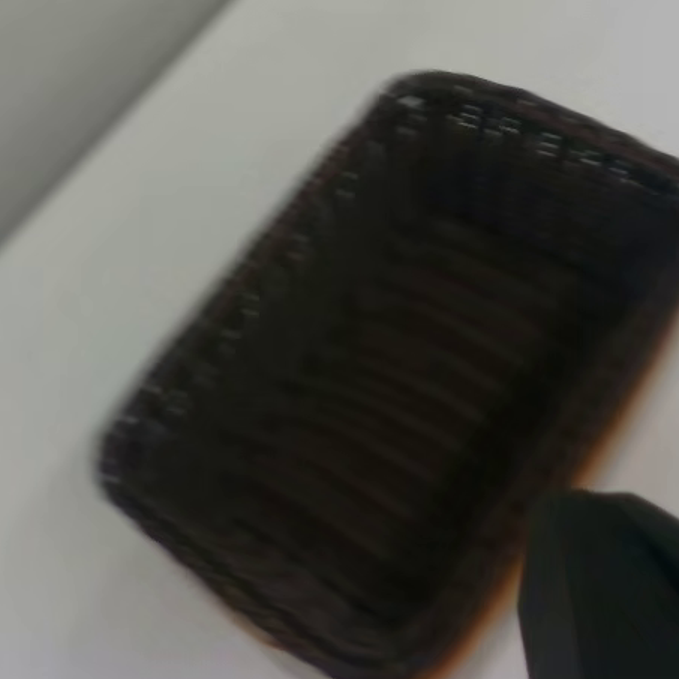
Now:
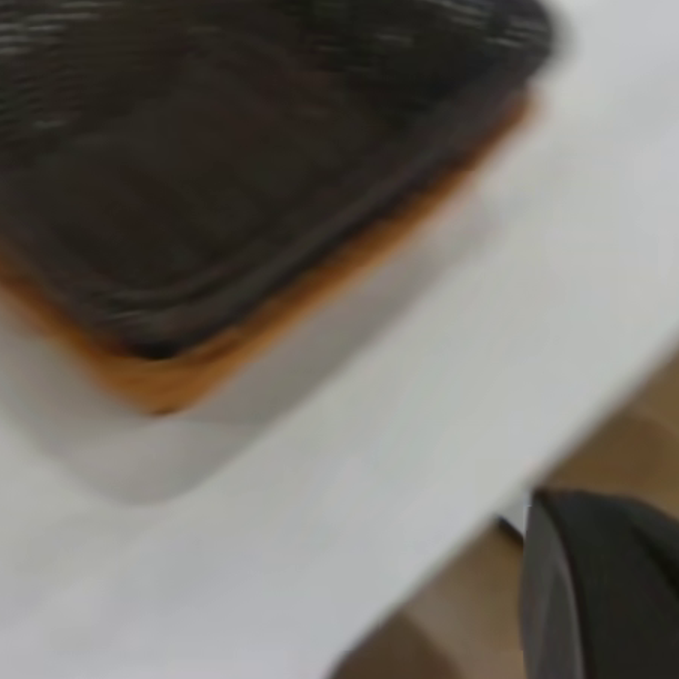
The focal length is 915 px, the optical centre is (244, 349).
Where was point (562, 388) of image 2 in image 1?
out of view
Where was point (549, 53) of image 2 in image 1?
out of view
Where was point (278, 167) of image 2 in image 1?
[454, 359]
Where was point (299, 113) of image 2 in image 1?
[455, 291]
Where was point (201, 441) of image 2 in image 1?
[473, 653]
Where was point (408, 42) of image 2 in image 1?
[540, 206]
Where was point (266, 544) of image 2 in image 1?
out of view
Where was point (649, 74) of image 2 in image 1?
out of view
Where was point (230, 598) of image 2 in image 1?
out of view
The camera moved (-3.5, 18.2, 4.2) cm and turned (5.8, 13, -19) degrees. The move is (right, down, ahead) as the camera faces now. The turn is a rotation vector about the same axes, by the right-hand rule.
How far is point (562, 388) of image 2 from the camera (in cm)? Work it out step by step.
In image 1: out of view, so can't triangulate
Depth by eye ≈ 48.4 cm
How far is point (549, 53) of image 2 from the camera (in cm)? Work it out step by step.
In image 1: out of view, so can't triangulate
Depth by eye ≈ 43.8 cm
